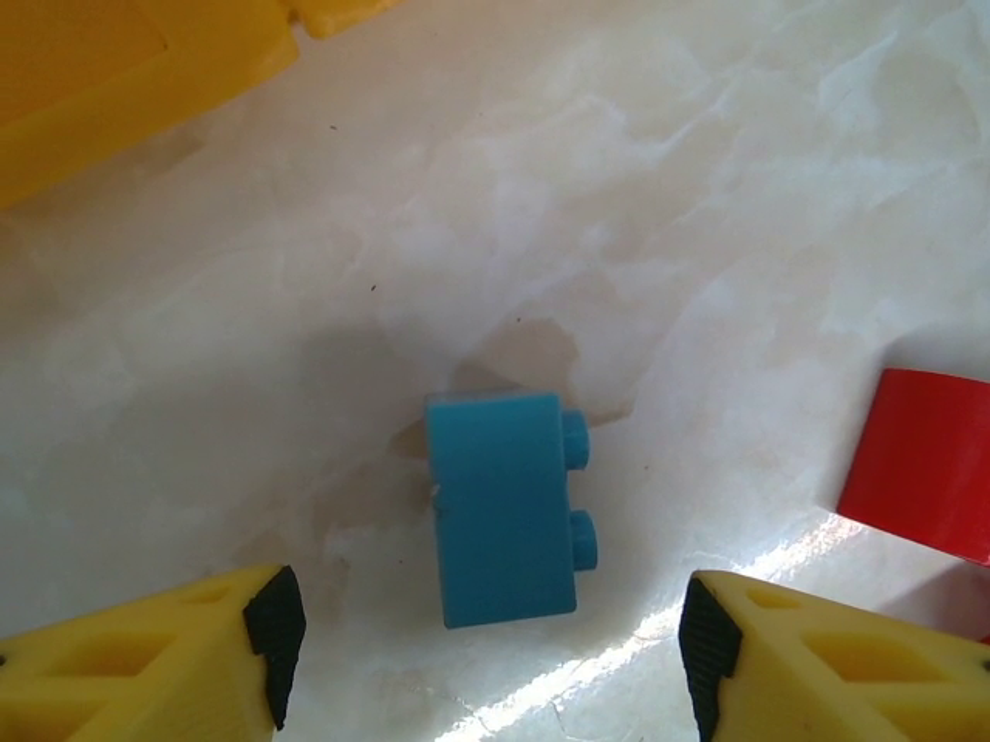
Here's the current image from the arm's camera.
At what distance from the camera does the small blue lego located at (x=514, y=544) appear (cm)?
That's 8.5 cm.
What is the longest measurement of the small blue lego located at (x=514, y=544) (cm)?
It comes to about 3.2 cm.
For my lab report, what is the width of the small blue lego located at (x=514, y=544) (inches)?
Around 0.7 in across.
